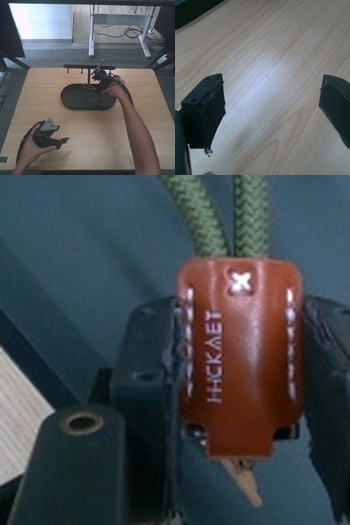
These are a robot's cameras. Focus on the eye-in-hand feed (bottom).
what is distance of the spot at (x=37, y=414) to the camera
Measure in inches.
The camera is 7.9 in from the spot at (x=37, y=414).

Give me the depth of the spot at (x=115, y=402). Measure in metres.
Looks like 0.077 m.

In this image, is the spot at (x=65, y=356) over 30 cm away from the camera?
no

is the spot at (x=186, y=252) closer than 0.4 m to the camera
yes

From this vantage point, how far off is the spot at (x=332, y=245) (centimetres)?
I'd say 19.8 cm.

